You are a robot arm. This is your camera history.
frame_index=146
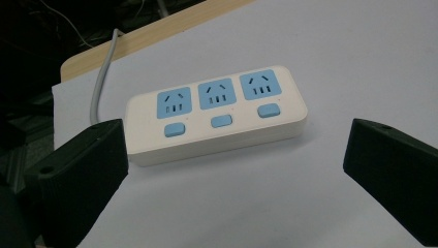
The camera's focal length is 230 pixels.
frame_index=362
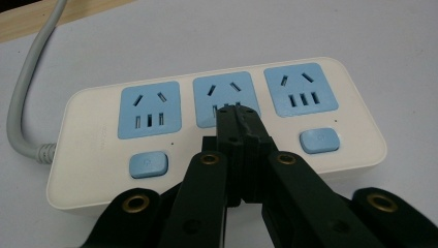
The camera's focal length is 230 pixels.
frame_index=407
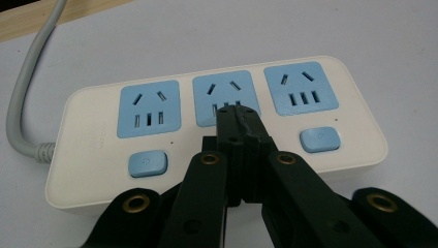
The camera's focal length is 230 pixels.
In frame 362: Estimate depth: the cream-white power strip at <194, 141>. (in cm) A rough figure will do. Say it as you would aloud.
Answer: Eleven centimetres
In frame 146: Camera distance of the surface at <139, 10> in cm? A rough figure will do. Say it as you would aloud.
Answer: One hundred seventy-two centimetres
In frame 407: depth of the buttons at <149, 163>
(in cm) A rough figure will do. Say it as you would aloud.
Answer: Eleven centimetres
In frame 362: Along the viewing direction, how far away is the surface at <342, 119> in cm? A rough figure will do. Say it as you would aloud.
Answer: Eleven centimetres
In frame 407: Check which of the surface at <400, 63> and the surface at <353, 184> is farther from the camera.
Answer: The surface at <400, 63>
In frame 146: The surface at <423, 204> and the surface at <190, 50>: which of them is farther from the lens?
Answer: The surface at <190, 50>
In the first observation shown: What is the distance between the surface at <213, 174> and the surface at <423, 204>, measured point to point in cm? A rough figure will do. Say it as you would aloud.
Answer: Fifteen centimetres
